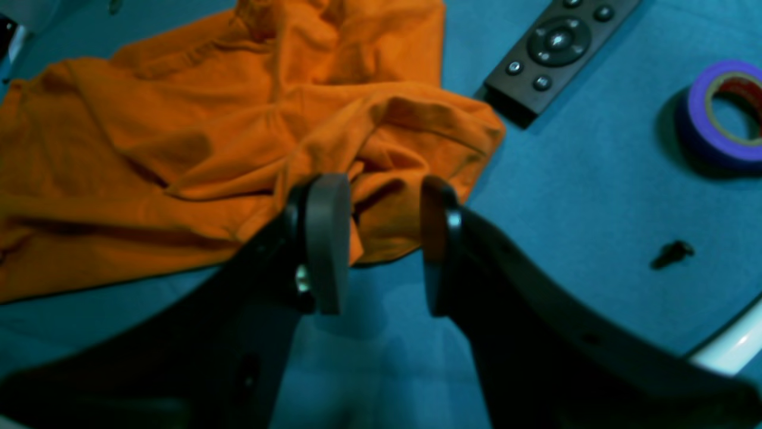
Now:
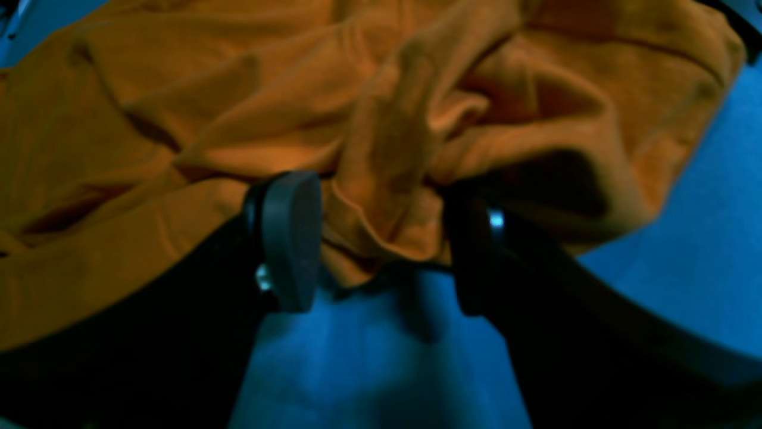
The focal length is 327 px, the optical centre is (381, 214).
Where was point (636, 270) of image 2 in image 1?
hidden
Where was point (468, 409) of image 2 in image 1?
[356, 354]
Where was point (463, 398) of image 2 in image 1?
[353, 348]
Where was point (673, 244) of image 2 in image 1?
hidden
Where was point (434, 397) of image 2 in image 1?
[336, 349]
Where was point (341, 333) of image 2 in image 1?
hidden
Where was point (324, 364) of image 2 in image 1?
hidden
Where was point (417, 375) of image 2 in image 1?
[326, 337]
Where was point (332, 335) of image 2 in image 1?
hidden
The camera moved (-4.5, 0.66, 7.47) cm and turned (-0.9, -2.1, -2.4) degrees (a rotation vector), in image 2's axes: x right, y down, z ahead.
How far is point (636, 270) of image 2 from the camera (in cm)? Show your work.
In image 1: hidden, so can't triangulate
Estimated depth ≈ 11.4 cm
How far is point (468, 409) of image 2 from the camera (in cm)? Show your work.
In image 1: (356, 354)
Lens distortion: small
Without the rotation = (356, 354) rotated by (0.9, 2.1, 2.4) degrees = (362, 347)
Disparity in x = 362 − 468 = -106 px
Pixels from centre = 362 − 381 = -19 px
Depth = (focal length × move right − pixels from centre × move ahead) ÷ disparity = (327 × (-4.5) − (-19) × 7.47) ÷ (-106) = (-1471.5 − (-141.93)) ÷ (-106) = -1329.57 ÷ (-106) = 12.5 cm
